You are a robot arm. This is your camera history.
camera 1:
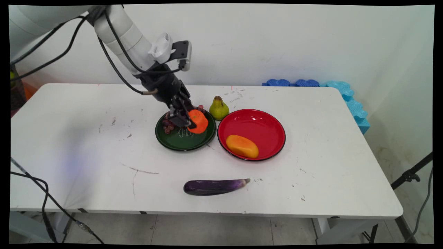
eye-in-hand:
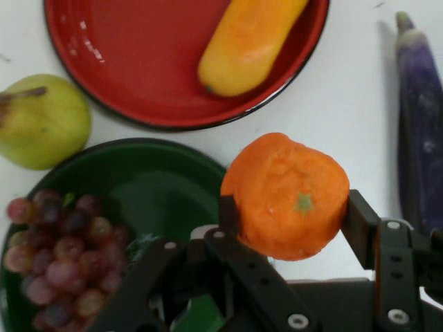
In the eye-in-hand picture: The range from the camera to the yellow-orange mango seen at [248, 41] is twelve inches.
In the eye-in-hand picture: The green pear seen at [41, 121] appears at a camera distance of thirteen inches.
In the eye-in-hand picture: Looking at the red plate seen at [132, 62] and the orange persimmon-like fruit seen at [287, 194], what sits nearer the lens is the orange persimmon-like fruit.
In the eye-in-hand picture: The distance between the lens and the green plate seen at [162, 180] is fourteen inches.
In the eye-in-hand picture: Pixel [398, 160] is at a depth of thirteen inches.
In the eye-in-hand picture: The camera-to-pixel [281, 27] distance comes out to twelve inches.
